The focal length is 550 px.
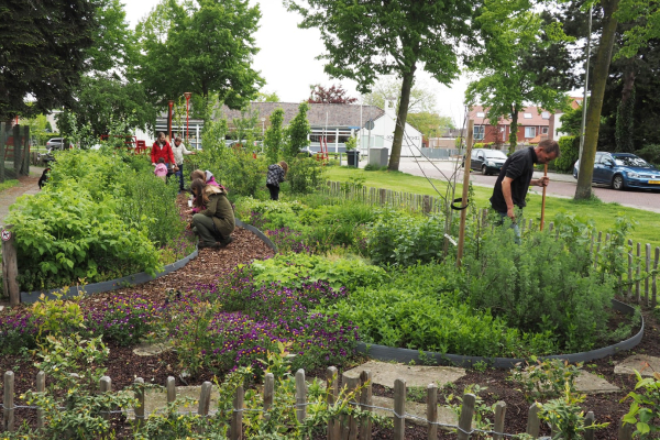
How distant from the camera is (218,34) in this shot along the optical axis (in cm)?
3341

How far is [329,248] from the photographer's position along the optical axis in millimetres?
8641

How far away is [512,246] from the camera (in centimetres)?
546

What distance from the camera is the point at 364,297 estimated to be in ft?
18.1

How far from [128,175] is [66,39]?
9897mm

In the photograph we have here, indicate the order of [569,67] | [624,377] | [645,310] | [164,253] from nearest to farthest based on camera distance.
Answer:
[624,377] → [645,310] → [164,253] → [569,67]

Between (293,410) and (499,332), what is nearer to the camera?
(293,410)

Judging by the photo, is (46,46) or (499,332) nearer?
(499,332)

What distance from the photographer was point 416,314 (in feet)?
16.0

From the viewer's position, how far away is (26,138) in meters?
22.7

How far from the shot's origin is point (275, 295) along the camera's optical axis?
5395mm

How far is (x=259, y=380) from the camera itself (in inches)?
160

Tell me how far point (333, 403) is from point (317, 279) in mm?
3003

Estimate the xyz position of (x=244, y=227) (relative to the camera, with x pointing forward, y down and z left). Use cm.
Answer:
(1122, 15, 175)

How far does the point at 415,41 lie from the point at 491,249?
2157 centimetres

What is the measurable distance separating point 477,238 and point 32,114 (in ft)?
69.3

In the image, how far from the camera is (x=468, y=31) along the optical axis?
26016mm

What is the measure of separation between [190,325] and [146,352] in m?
0.61

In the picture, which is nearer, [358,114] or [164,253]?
[164,253]

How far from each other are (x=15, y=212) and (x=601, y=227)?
10.8 meters

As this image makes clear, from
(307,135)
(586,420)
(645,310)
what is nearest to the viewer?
(586,420)

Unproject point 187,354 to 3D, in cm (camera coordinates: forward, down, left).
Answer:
(417, 103, 109)

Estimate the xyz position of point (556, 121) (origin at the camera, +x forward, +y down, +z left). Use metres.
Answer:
(71.25, -12.83, -29.45)
